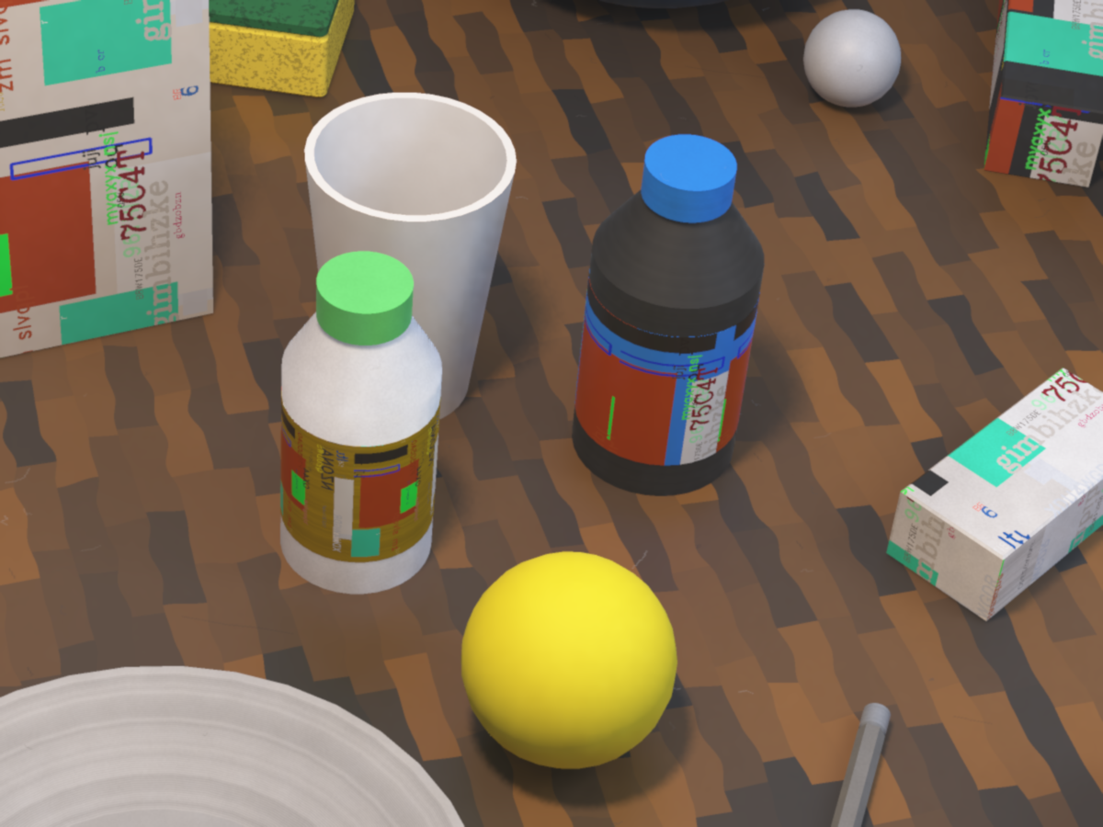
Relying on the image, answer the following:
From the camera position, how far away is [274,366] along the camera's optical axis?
964 mm

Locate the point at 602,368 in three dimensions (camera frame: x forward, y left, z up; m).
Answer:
(0.903, -0.017, 0.015)

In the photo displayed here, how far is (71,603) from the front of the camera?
0.87 meters

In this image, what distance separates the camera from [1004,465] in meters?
0.91

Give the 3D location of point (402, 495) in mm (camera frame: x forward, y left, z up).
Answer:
(860, 48, -26)

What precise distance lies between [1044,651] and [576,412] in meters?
0.18

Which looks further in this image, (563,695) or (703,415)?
(703,415)

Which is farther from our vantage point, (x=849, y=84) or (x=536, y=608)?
(x=849, y=84)

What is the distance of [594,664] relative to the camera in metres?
0.79

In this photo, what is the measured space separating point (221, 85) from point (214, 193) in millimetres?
70

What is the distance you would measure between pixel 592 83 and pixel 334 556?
309 millimetres

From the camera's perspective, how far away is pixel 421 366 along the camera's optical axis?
83.9 cm

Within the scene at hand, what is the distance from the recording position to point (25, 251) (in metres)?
0.93

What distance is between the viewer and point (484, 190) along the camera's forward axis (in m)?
0.92

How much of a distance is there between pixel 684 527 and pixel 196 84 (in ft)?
0.74

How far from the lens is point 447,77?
1.10m

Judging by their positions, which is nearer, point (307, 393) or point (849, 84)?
point (307, 393)

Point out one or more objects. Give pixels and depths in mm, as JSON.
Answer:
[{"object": "ball", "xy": [852, 58], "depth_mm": 1079}, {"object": "box", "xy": [1007, 498], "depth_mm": 897}]
